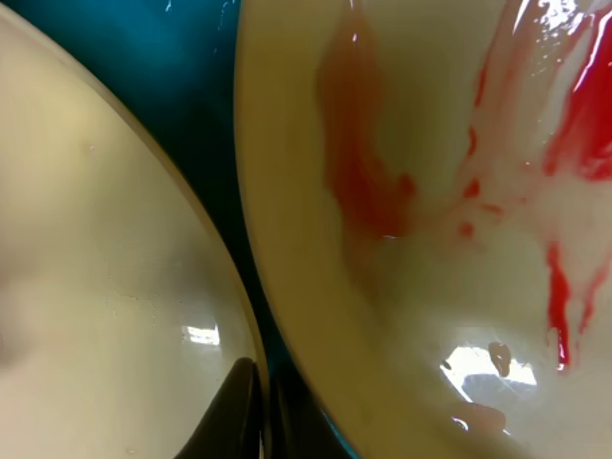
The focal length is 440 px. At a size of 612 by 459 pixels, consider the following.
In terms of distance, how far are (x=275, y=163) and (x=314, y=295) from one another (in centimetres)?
3.1

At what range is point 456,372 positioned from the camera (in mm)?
104

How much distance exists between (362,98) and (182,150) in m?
0.040

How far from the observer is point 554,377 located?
101 mm

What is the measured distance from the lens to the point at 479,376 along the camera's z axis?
4.08 inches

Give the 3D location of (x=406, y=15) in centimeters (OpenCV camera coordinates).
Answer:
(1.8, -3.9, 8.0)

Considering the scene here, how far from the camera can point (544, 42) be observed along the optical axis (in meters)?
0.082

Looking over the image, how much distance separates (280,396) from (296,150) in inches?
1.85

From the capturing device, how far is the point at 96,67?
9.0 centimetres

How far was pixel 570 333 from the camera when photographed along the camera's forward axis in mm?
97

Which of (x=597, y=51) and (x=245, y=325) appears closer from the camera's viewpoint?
(x=597, y=51)

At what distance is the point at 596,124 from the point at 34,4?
0.373 feet

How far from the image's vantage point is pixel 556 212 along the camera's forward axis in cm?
9.1

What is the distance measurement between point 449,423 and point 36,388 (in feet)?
0.355

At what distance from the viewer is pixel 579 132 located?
0.087 meters

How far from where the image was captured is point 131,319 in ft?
0.349

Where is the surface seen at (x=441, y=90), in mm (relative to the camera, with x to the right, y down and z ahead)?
(26, -26, 85)

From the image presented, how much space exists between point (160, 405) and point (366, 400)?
53mm

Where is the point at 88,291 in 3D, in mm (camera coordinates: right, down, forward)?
(-55, 16, 105)
